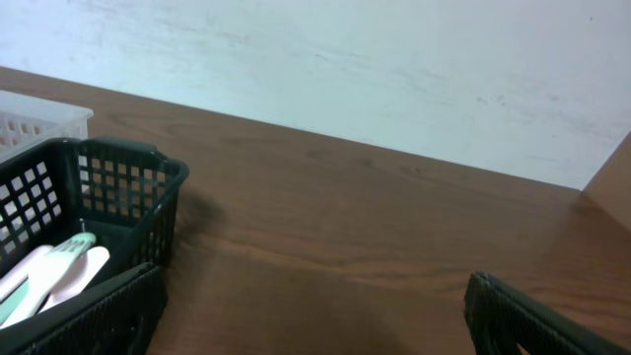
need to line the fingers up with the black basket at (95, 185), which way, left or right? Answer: left
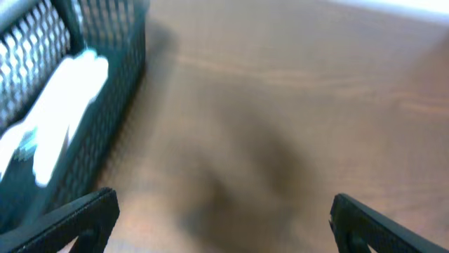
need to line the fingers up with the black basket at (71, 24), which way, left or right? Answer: left
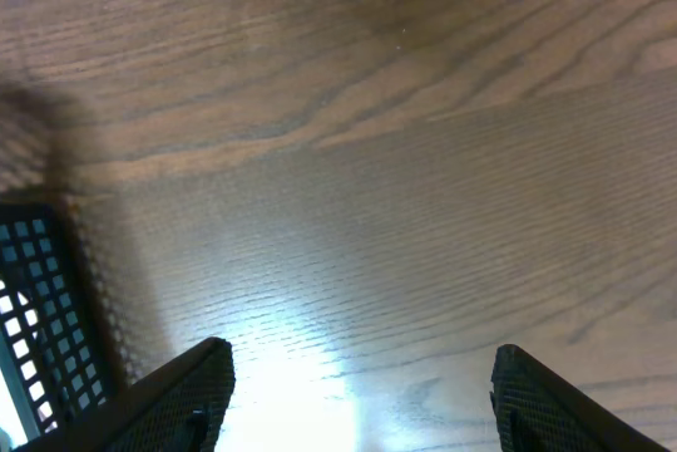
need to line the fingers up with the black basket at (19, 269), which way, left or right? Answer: left
